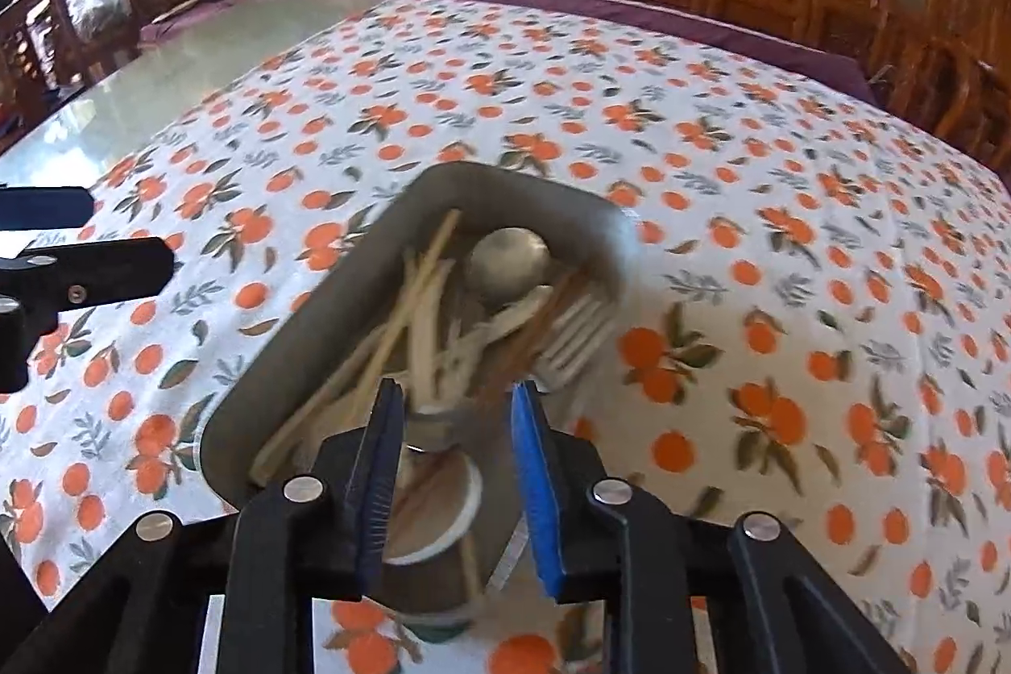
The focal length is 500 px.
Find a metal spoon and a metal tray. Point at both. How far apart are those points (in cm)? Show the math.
Metal spoon: pixel (507, 264), depth ~ 26.7 cm
Metal tray: pixel (582, 227), depth ~ 26.0 cm
Gap across the image ~ 4.5 cm
Depth gap = 26.7 - 26.0 = 0.7 cm
Straight-line distance = sqrt(gap across the image**2 + depth gap**2) = sqrt(4.5**2 + 0.7**2) = 4.6 cm
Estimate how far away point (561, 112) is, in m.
0.412
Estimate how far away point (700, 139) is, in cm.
38.0
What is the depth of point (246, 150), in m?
0.402
